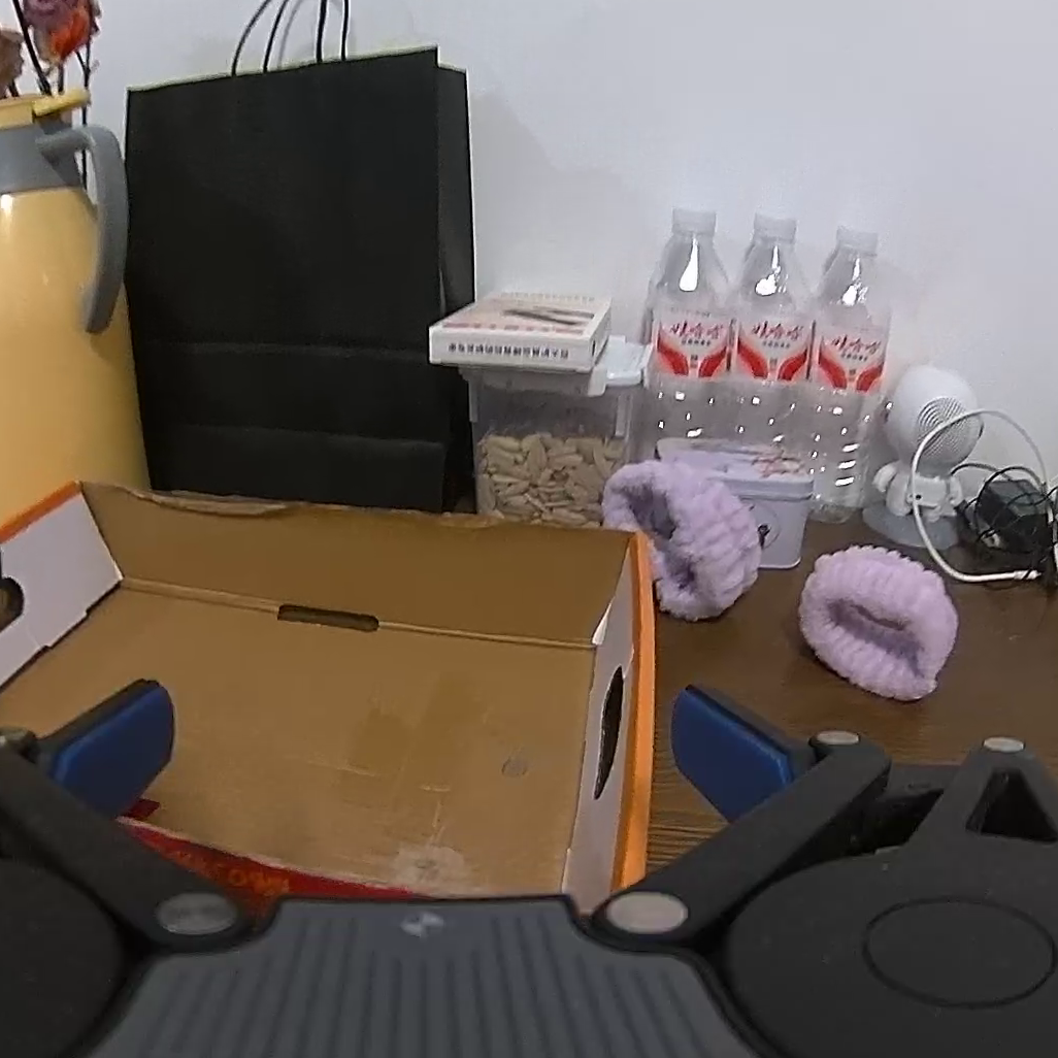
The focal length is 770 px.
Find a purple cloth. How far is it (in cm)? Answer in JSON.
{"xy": [695, 524], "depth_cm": 38.9}
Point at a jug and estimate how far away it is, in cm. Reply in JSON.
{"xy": [31, 337], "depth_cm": 40.7}
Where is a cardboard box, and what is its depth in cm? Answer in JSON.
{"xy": [409, 700], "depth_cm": 35.6}
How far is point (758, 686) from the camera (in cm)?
35.5
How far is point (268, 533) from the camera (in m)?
0.409
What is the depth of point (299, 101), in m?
0.456
